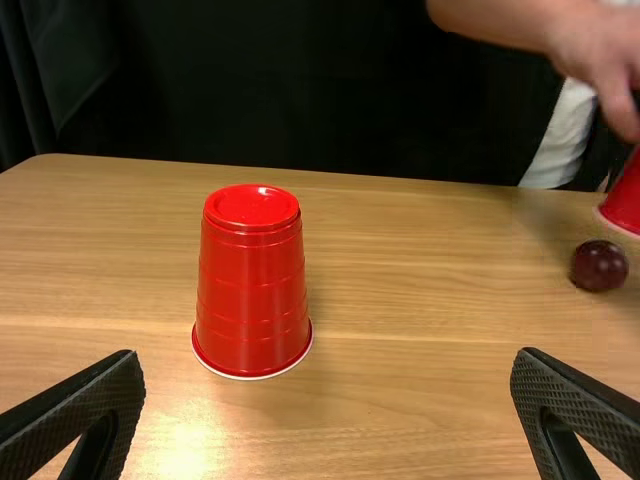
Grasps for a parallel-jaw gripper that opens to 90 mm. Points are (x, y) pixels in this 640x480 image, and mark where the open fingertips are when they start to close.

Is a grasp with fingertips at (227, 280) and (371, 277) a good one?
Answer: No

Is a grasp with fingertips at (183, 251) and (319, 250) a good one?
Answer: Yes

